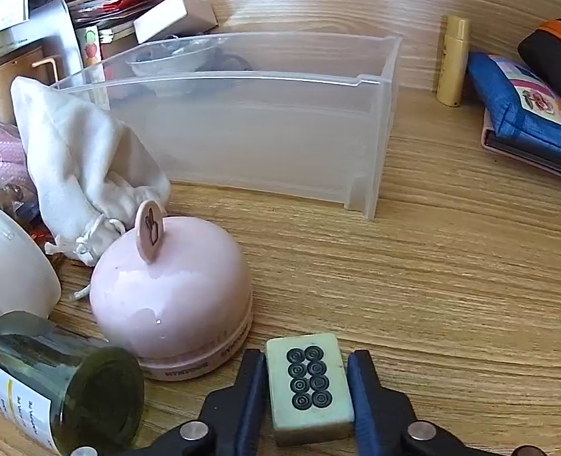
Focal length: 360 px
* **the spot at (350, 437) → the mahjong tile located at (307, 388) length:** 0.9 inches
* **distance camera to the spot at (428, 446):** 2.5 inches
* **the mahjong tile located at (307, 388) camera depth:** 4.1 inches
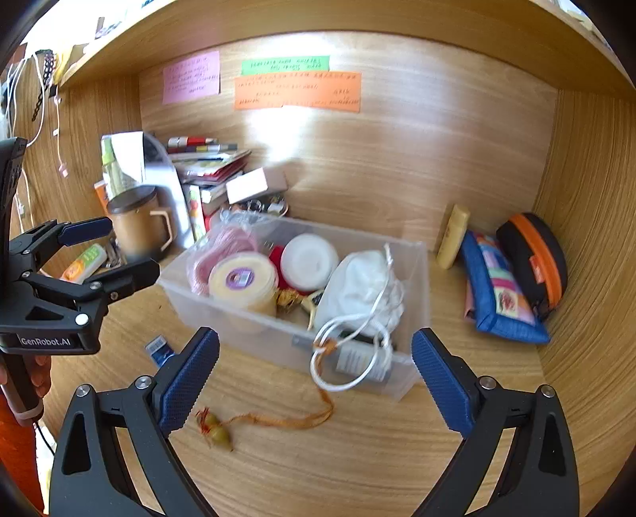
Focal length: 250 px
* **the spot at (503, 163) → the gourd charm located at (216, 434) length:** 19.1 inches
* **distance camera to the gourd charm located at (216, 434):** 6.0 inches
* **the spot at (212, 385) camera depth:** 8.0 inches
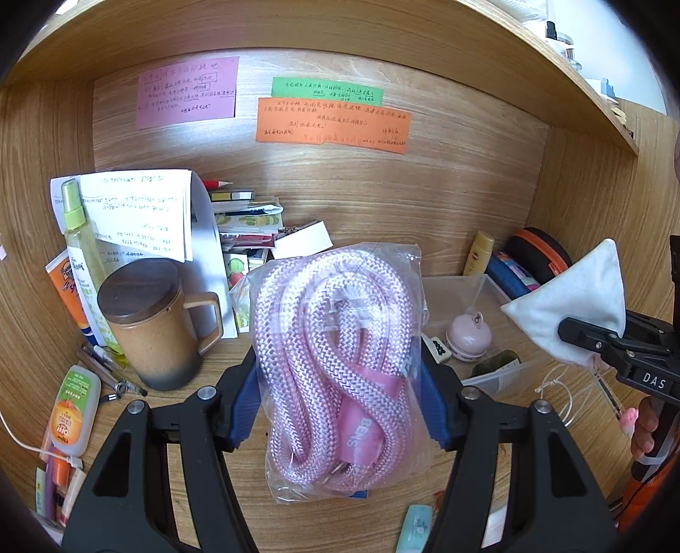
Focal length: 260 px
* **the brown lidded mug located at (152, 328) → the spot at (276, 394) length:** 6.2 inches
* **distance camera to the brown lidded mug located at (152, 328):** 6.8 inches
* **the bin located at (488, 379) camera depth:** 7.4 inches
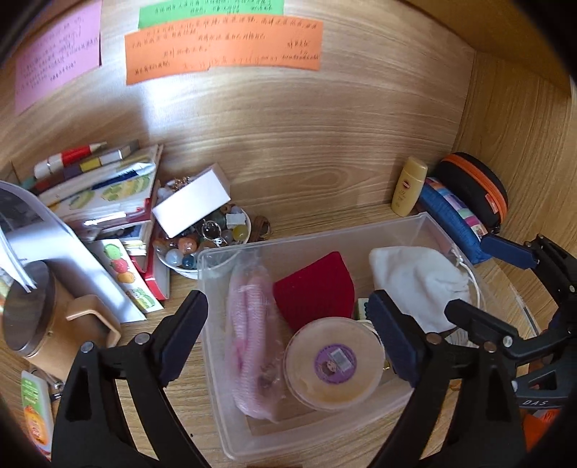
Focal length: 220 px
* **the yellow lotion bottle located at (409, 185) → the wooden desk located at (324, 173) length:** 5.7 inches
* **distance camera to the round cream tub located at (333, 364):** 4.8 inches
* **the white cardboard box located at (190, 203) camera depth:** 7.2 inches
